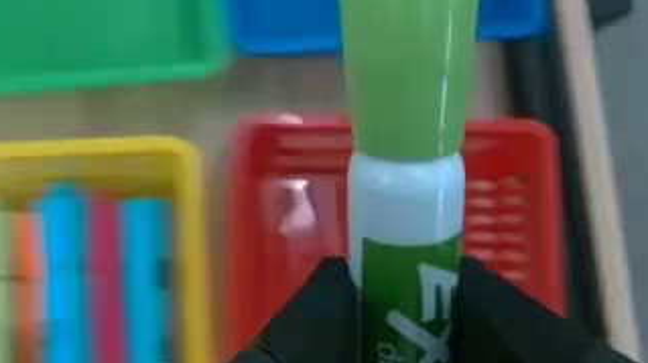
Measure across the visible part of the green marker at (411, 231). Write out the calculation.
Actual size ≈ 1.5 cm
Endpoints: (350, 231), (460, 231)
Size in the image = 460 - 350 = 110 px
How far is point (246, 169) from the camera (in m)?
0.217
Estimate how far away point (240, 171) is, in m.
0.211
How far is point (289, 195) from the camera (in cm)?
26.3
